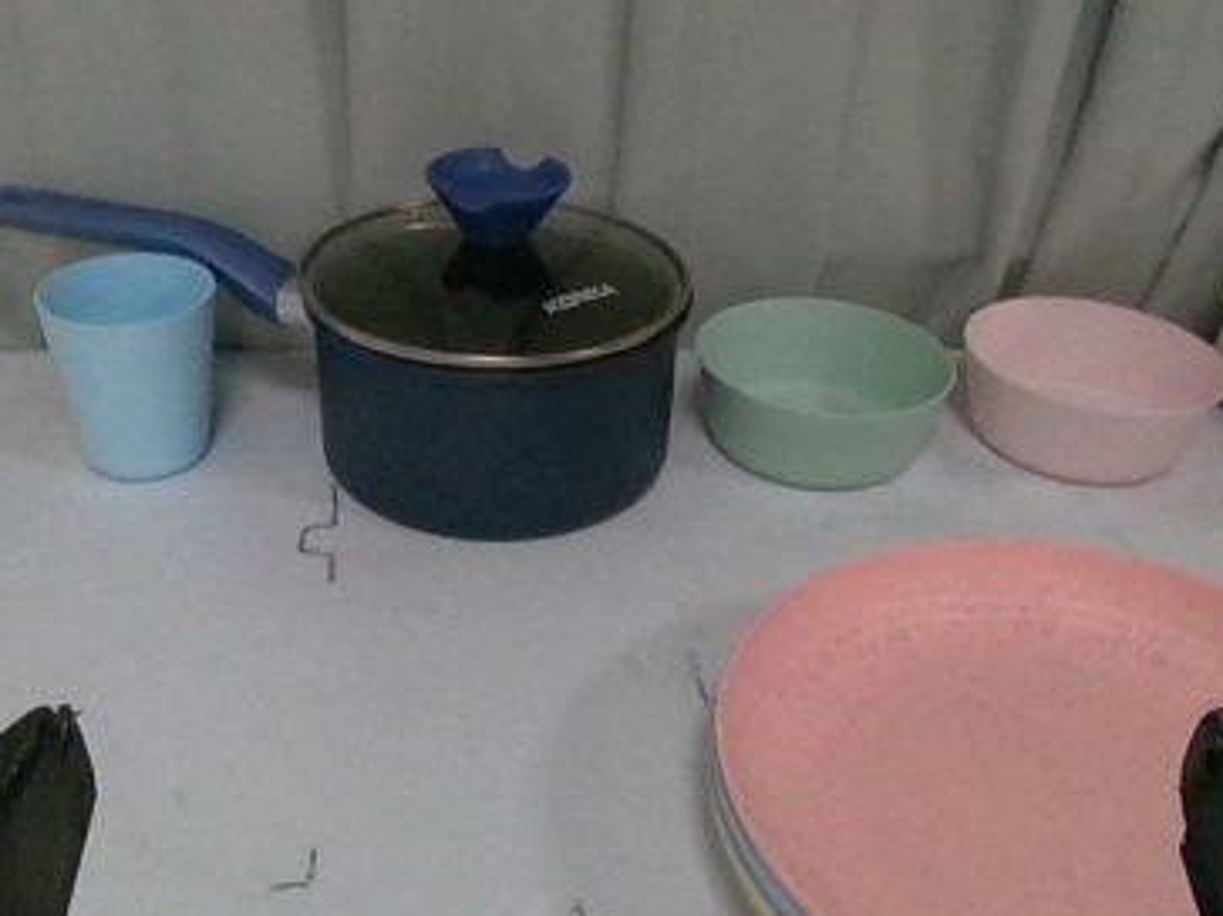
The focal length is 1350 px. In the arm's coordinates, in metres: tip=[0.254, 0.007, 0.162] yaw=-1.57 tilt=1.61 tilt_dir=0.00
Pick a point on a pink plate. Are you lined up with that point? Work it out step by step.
Pink plate: at (1059, 803)
Going straight down, the gripper lands: below the image
Gap right in the image ≈ 0.185 m
Gap up in the image ≈ 0.242 m
Image right, in the arm's axes = (cos(yaw), sin(yaw)) = (cos(-1.57), sin(-1.57)) = (0.001, -1.000)
Image up, in the arm's axes = (-sin(yaw), cos(yaw)) = (1.000, 0.001)
Move = gap right × image right + gap up × image up = 0.185 × (0.001, -1.000) + 0.242 × (1.000, 0.001) = (0.242, -0.185) m
New position = tip + move = (0.254, 0.007) + (0.242, -0.185) = (0.496, -0.178) m
Distance to move = √(0.242² + (-0.185)²) = 0.305 m
Lined up (within 0.02 m)? 0.305 ≥ 0.02, so no
